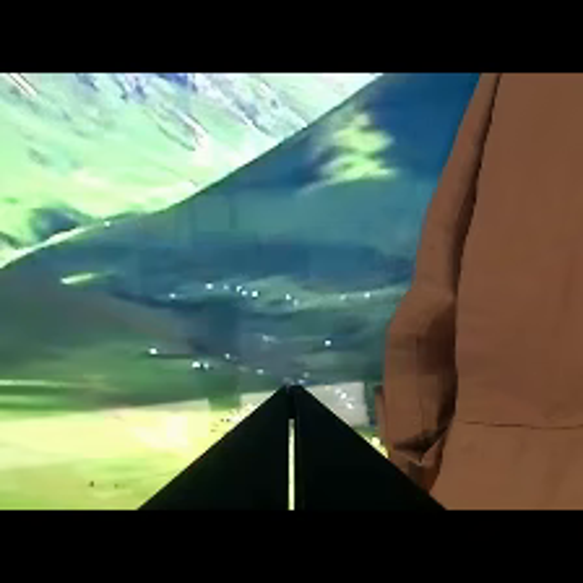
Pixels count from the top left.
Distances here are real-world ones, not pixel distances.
The distance from the point at <566, 261> to the point at <79, 178> is 21.0 cm.
The point at <415, 199> appears at a camera distance of 26.6 cm.
The point at <170, 196> lies at roughly 25.4 cm from the camera.
